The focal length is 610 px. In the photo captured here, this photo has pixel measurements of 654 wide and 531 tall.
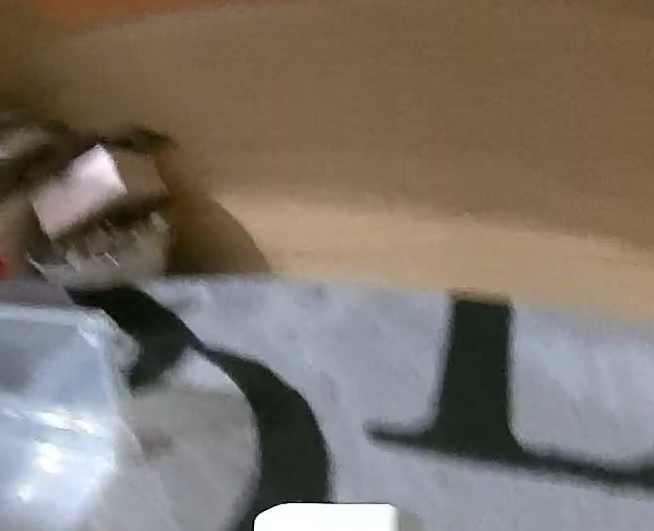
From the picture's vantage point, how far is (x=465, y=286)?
1.487 feet

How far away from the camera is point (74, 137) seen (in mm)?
454

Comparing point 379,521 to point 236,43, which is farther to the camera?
point 236,43

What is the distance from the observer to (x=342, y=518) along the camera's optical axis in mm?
101

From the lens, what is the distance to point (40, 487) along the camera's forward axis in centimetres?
26.1

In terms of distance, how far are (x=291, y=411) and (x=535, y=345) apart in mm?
151

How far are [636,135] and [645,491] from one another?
243 mm

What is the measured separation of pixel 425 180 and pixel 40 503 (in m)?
0.320

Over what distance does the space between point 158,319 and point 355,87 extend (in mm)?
204

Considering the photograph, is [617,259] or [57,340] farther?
[617,259]

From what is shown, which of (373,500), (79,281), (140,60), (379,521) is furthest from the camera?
(140,60)

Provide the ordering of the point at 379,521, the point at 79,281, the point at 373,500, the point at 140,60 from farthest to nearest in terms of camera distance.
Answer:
the point at 140,60, the point at 79,281, the point at 373,500, the point at 379,521

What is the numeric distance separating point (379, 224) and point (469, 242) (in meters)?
0.067

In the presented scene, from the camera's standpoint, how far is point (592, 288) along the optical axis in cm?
42.9

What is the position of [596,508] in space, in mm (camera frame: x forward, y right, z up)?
(244, 124, -105)

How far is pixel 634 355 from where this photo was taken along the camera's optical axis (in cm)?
33.1

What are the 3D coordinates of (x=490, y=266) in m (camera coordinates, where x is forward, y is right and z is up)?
(0.443, 0.119, 0.002)

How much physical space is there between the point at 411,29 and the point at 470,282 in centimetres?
19.0

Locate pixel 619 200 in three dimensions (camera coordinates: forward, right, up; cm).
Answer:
(39.9, 20.3, 5.5)

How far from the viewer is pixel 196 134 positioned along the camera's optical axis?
0.451m

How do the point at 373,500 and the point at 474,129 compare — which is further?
the point at 474,129

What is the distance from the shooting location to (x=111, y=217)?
0.420m

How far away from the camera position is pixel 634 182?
15.36 inches
